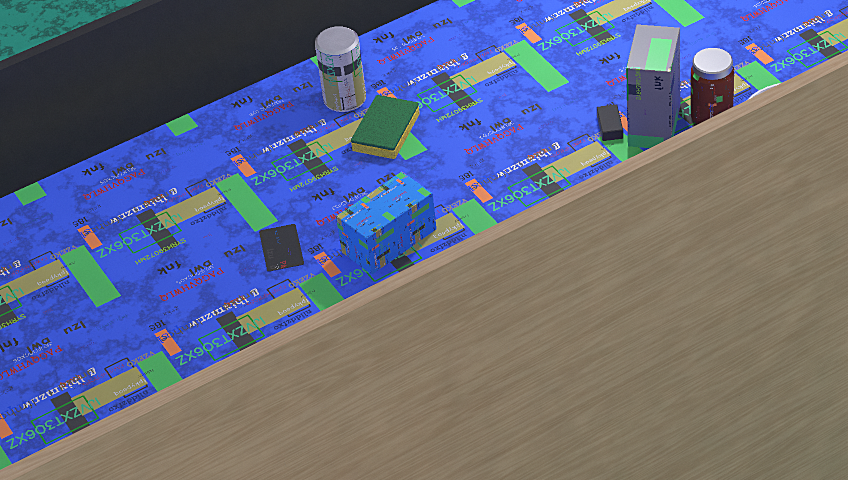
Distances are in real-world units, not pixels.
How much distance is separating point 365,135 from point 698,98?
0.50 meters

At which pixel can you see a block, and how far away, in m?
(609, 122), 3.273 m

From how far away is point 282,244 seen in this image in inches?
124.94

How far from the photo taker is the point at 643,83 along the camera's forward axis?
10.389 feet

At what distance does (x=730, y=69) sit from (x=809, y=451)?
1.856 ft

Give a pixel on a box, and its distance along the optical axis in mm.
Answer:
[653, 85], 3165 mm

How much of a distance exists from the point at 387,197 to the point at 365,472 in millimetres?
576

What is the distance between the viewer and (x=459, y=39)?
346.7 centimetres

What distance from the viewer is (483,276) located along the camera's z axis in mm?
2555

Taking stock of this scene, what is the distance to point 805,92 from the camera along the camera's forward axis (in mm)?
2679

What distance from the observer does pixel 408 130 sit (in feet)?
10.87

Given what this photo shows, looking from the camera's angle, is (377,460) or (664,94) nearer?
(377,460)

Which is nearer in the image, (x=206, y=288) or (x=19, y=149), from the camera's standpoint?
(x=206, y=288)

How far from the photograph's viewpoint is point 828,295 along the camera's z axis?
297.5 cm

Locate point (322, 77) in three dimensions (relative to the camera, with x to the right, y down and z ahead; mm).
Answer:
(-153, -245, 3331)

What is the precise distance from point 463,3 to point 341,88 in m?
0.31

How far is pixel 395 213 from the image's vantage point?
10.153ft

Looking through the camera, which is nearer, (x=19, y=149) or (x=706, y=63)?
(x=706, y=63)

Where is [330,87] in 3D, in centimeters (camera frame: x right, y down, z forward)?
(-14.1, -23.0, 333.2)
